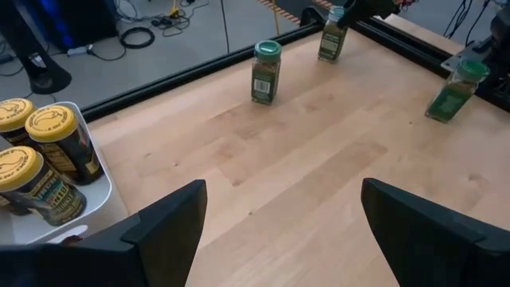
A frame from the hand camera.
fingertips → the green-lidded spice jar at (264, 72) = 14.1in
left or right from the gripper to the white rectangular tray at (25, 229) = Left
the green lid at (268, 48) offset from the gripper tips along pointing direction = 13.9in
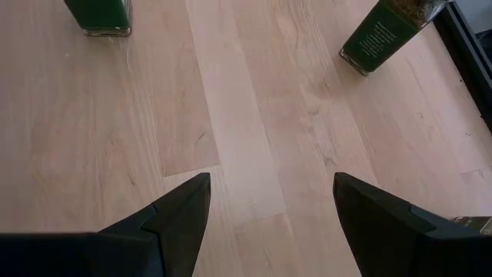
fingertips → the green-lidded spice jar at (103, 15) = 8.1in
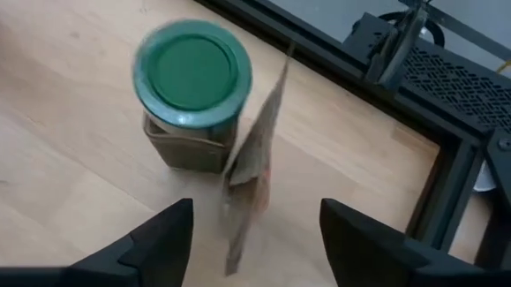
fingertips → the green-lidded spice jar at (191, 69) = 2.3in
